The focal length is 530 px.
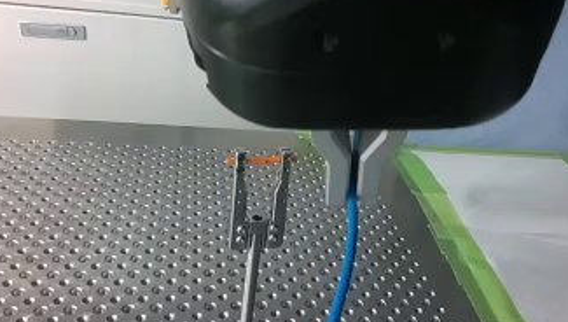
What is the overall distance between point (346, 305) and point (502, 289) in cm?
15.3

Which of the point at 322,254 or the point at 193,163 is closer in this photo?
the point at 322,254

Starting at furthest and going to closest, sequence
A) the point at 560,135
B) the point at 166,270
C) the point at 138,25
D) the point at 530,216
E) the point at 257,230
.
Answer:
1. the point at 138,25
2. the point at 560,135
3. the point at 530,216
4. the point at 166,270
5. the point at 257,230

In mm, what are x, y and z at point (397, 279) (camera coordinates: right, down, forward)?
(102, 106, 468)

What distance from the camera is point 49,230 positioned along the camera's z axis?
47.5cm

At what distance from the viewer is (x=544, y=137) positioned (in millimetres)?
882

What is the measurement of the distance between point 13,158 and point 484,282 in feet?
1.617

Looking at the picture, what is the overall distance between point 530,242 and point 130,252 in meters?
0.407

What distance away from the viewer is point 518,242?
1.813 feet

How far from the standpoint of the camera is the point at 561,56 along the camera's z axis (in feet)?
3.229

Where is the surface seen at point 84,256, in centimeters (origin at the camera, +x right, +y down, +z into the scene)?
(-16.5, 7.9, 45.0)

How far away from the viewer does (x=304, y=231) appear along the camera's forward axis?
1.697 feet

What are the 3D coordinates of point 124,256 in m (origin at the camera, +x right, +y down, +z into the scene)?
(-0.134, 0.081, 0.455)

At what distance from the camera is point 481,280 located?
1.570 feet

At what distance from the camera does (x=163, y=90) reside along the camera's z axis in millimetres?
1148

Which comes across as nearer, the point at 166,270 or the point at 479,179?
the point at 166,270

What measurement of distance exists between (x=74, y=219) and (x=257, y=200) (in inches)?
6.92

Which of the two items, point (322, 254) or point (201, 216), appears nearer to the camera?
point (322, 254)

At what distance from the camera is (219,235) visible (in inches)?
19.54

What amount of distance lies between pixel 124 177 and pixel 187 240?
0.426 feet

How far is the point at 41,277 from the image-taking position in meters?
0.421

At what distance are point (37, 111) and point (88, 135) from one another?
568 mm

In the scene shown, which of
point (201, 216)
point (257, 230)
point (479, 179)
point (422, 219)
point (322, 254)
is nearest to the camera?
point (257, 230)
